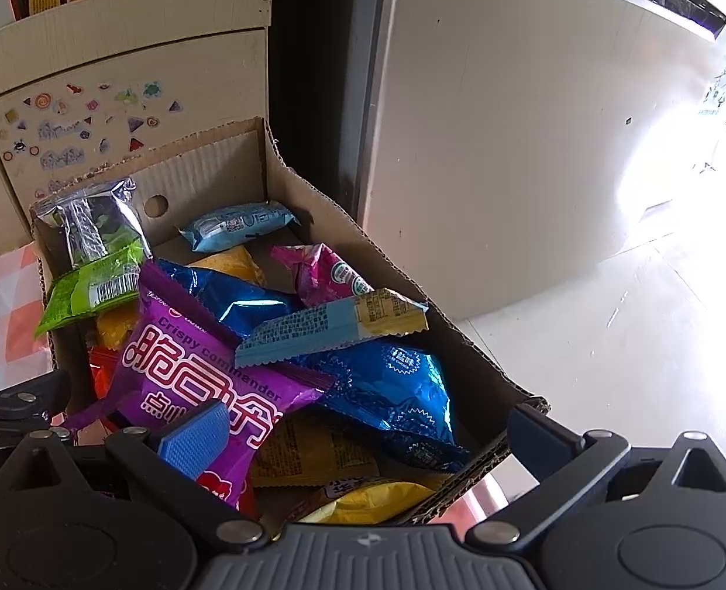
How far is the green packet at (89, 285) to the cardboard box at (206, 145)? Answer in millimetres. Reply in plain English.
In the real scene, the green packet at (89, 285) and the cardboard box at (206, 145) are separated by 142 millimeters, point to point.
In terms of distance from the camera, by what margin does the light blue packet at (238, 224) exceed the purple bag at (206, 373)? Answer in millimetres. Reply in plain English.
How much farther the light blue packet at (238, 224) is than the purple bag at (206, 373) from the camera: 134 millimeters.
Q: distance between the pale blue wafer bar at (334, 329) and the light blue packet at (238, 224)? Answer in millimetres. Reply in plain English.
The pale blue wafer bar at (334, 329) and the light blue packet at (238, 224) are 162 millimeters apart.
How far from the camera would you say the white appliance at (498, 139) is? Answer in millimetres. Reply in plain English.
The camera sees the white appliance at (498, 139) at a depth of 390 millimeters.
